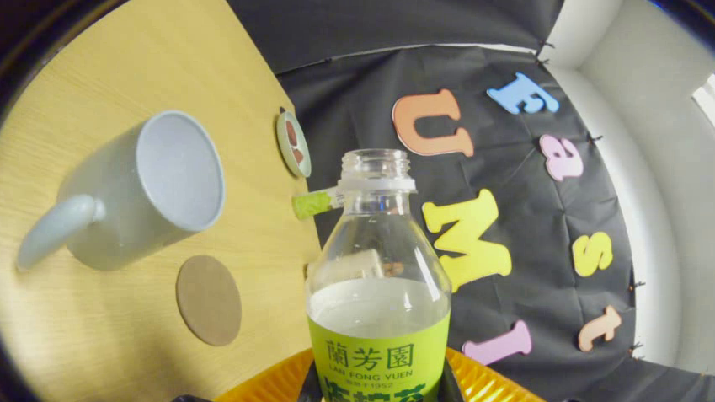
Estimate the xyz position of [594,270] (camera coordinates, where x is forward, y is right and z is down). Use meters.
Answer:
(0.739, 0.944, 0.272)

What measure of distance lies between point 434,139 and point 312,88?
0.523 meters

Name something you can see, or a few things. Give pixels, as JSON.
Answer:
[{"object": "clear plastic bottle", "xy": [379, 303]}]

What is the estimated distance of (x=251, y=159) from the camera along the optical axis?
17.03 inches

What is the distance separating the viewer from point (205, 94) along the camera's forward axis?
32.6cm

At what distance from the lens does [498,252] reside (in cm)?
79.9

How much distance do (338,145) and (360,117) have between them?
148mm

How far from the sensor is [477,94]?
1006mm

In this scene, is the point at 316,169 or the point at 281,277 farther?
the point at 316,169

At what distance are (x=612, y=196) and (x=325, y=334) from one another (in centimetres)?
141.2

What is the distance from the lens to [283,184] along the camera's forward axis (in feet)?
1.847

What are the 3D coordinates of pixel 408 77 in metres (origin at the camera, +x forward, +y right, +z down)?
(1.017, 0.196, -0.608)

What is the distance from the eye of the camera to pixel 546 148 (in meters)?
0.907

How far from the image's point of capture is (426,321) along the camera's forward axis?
8.7cm

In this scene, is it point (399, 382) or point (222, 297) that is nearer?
point (399, 382)

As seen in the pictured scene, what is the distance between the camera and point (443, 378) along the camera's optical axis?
94 mm
